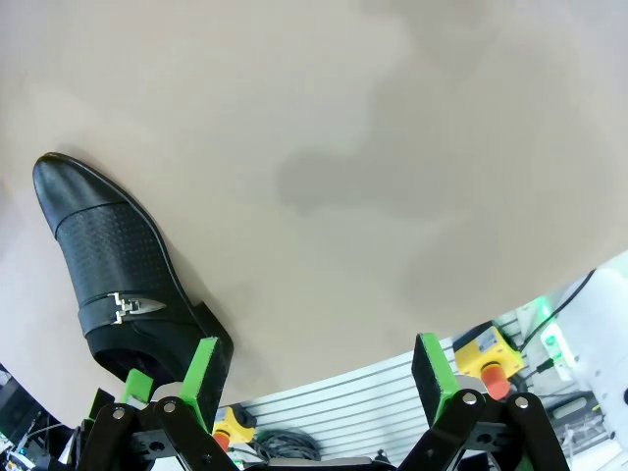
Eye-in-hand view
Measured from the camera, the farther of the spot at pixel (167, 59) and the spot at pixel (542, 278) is the spot at pixel (542, 278).
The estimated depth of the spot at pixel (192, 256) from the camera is 30.3 cm.
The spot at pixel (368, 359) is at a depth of 33.8 cm.
